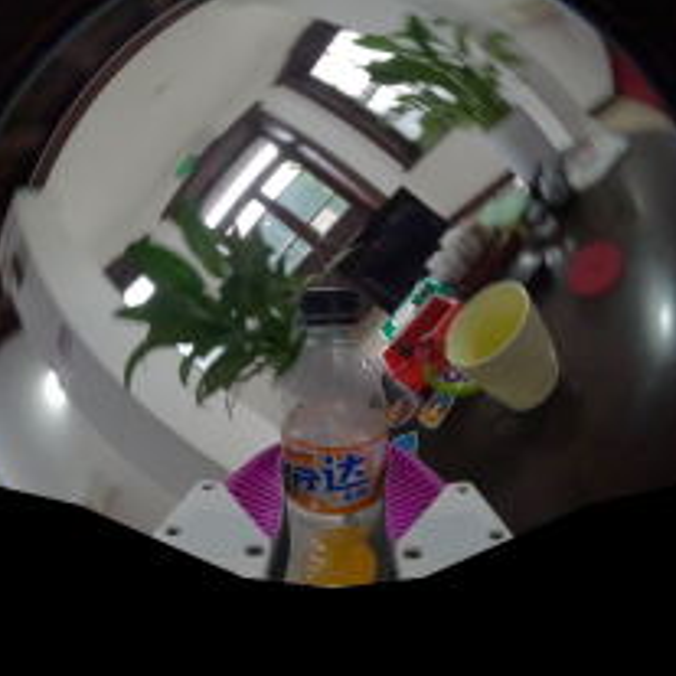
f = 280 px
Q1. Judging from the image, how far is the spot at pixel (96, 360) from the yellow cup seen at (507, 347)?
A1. 49.8 in

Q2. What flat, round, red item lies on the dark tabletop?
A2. A red disc, like a lid or coaster

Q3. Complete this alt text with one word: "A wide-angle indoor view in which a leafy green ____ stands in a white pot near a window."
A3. Plant

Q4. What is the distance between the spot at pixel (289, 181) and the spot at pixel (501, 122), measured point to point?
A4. ~130.8 in

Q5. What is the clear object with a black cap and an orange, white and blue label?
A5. A plastic drink bottle

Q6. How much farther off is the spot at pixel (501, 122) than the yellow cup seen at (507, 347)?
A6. Just about 7.9 in.

